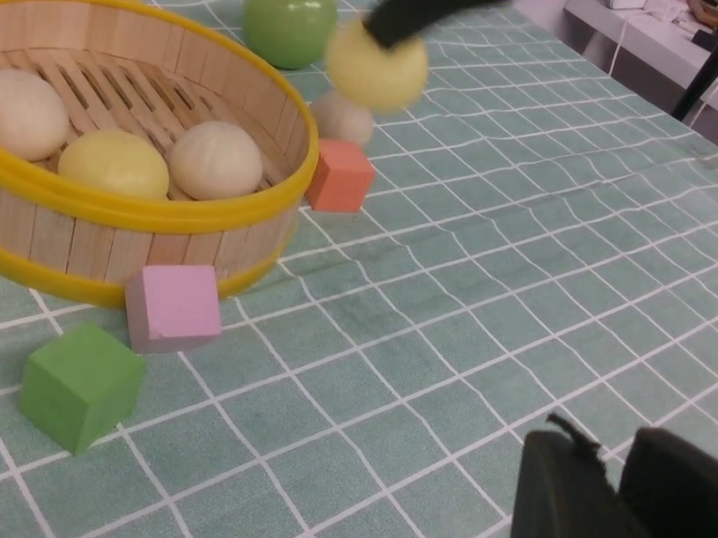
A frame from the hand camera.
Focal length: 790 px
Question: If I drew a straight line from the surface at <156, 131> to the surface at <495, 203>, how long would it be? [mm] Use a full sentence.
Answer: Measured point to point, the surface at <156, 131> and the surface at <495, 203> are 276 mm apart.

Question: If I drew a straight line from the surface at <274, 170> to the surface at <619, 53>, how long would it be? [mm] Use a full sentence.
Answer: Measured point to point, the surface at <274, 170> and the surface at <619, 53> are 1144 mm apart.

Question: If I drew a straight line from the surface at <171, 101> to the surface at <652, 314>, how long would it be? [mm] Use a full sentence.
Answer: Measured point to point, the surface at <171, 101> and the surface at <652, 314> are 367 mm apart.

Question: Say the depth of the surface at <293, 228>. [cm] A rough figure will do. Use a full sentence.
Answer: Seen from the camera, the surface at <293, 228> lies at a depth of 51 cm.

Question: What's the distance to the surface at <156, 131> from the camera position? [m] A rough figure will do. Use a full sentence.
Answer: Measured from the camera, the surface at <156, 131> is 0.48 m away.

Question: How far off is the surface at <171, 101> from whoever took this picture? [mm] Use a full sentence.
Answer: Along the camera's viewing axis, the surface at <171, 101> is 515 mm out.

